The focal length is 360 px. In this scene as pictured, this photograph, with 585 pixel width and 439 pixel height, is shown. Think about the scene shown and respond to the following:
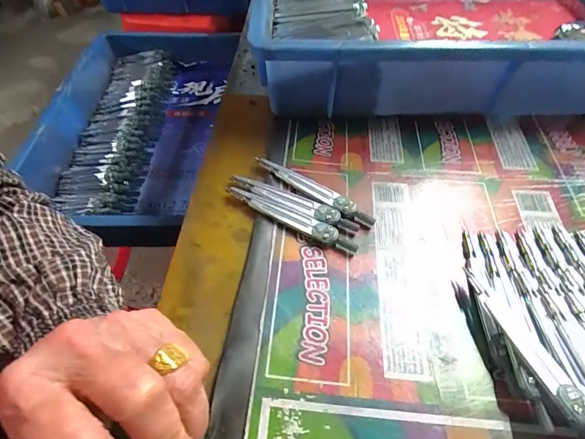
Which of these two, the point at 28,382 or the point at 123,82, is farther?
the point at 123,82

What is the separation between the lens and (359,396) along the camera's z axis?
20.1 centimetres

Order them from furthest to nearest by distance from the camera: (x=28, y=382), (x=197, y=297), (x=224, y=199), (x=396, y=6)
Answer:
(x=396, y=6), (x=224, y=199), (x=197, y=297), (x=28, y=382)

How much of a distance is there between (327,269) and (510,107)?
0.241 metres

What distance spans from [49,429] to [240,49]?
41.8 centimetres

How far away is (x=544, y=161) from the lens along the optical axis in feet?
1.010

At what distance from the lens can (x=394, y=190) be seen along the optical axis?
294mm

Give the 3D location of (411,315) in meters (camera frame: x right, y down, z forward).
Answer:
(0.076, 0.062, 0.229)

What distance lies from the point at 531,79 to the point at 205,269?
306 millimetres

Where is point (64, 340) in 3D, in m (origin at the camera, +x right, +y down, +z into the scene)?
(-0.094, 0.050, 0.146)

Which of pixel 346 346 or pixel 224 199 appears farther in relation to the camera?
pixel 224 199

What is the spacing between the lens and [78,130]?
57.3cm

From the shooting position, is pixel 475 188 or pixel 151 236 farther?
pixel 151 236

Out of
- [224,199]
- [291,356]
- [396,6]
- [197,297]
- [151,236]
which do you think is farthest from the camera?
[396,6]

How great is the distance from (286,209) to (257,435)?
149 mm

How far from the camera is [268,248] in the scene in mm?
255

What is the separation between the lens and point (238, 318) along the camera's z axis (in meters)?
0.222

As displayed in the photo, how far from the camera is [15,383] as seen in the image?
13.3cm

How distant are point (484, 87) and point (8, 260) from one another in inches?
15.41

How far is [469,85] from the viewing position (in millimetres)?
304

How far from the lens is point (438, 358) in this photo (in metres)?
0.213

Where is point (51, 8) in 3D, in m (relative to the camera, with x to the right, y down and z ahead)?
(-1.302, -1.141, 1.931)

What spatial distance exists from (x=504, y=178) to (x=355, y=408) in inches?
8.84
